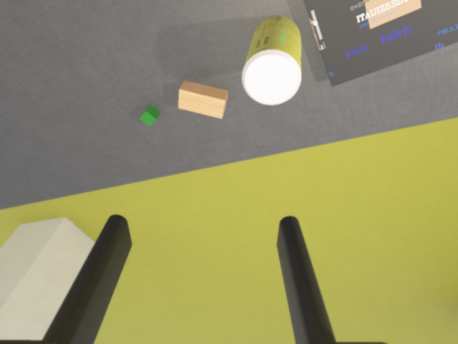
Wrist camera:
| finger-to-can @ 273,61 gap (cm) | 24 |
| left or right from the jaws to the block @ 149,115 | left |
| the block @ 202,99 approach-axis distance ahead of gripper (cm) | 36 |
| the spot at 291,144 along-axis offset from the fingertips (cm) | 39 |
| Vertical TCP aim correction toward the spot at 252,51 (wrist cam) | up |
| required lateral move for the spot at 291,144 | right |
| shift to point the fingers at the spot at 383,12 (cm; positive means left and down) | [-19, -7] |
